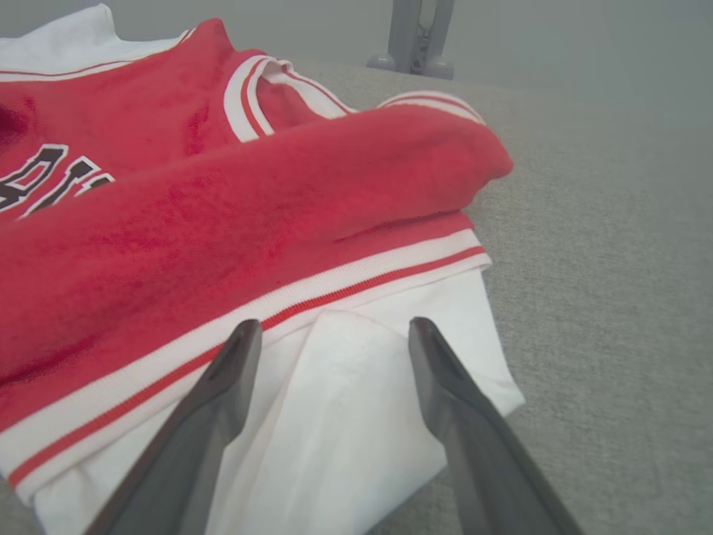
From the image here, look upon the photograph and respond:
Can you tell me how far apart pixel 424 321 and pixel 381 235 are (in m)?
0.040

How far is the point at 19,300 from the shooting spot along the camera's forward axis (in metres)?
0.084

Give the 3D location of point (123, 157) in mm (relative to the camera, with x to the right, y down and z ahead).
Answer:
(-96, -45, 148)

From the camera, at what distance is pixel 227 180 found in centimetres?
10.1

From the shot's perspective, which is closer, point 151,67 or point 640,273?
point 640,273

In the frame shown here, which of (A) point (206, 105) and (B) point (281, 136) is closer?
(B) point (281, 136)

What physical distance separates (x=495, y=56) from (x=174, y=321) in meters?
0.526

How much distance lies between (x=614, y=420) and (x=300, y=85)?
0.642 feet

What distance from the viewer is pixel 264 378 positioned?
10.2 cm

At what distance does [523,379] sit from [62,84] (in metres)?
0.251

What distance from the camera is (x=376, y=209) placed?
12.0 centimetres

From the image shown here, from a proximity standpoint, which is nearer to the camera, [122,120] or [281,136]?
[281,136]

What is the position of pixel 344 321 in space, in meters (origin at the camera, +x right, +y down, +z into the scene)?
(-0.003, 0.015, 0.105)

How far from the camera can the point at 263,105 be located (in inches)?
7.03

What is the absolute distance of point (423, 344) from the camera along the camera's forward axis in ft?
0.303

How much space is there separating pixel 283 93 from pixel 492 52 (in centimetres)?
40.1

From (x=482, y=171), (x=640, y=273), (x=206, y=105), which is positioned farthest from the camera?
(x=206, y=105)

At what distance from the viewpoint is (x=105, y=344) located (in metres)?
0.094

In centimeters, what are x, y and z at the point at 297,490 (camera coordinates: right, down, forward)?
(-1.3, 5.1, 7.9)

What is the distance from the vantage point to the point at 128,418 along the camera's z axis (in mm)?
87

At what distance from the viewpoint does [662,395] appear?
0.118 meters

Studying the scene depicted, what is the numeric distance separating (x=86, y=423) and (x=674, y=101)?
2.200 ft

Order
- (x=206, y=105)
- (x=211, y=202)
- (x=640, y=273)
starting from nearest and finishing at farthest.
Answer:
1. (x=211, y=202)
2. (x=640, y=273)
3. (x=206, y=105)
